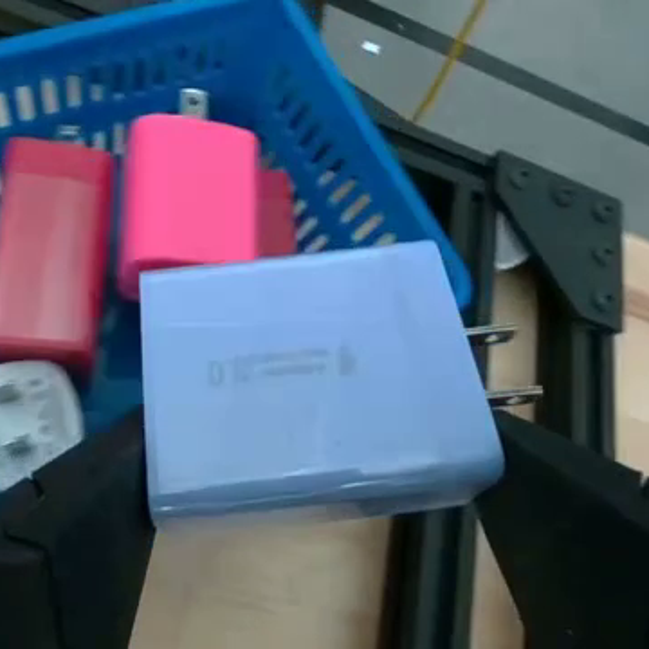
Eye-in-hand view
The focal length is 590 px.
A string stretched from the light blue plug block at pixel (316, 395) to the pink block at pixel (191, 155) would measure 8.3cm.
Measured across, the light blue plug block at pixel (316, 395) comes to 5.0cm.
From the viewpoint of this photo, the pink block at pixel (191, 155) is 14.4cm away.
